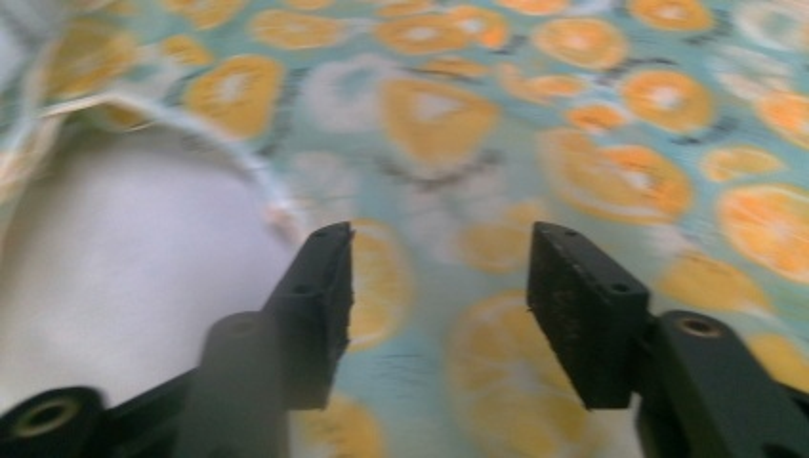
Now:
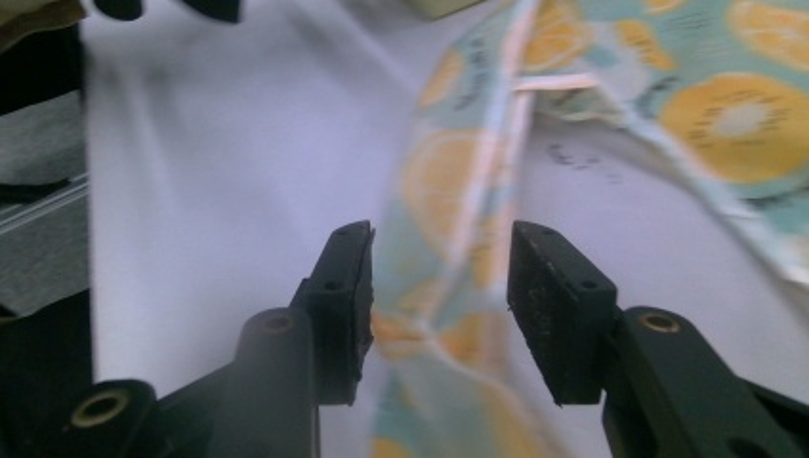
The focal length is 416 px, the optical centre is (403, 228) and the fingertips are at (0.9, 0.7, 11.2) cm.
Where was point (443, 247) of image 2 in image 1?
[44, 219]
